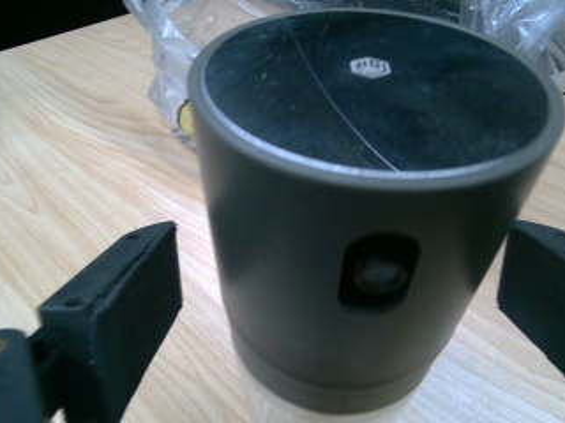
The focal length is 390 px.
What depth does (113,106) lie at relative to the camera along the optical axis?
1.342ft

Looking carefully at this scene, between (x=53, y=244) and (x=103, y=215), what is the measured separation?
38 millimetres

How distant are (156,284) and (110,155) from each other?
0.305m

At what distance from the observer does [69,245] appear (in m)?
0.278

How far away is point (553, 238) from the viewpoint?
7.9cm

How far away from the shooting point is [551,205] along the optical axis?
0.986 feet

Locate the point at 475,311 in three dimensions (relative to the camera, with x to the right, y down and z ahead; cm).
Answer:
(12.2, 6.3, 23.6)

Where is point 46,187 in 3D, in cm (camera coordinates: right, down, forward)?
(-19.2, -1.9, 32.2)

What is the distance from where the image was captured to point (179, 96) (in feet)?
1.062

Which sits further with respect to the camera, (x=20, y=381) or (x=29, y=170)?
(x=29, y=170)

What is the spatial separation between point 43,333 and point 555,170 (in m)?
0.394

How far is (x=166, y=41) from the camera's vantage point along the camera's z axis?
30.9 centimetres

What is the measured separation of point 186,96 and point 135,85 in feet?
0.524

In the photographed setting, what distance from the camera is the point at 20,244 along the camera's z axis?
28.1 centimetres

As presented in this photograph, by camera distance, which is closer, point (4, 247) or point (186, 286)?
point (186, 286)

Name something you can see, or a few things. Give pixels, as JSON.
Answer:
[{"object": "grinder", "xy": [369, 212]}]

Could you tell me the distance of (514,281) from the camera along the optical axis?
0.287 ft

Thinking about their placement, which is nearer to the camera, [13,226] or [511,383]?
[511,383]
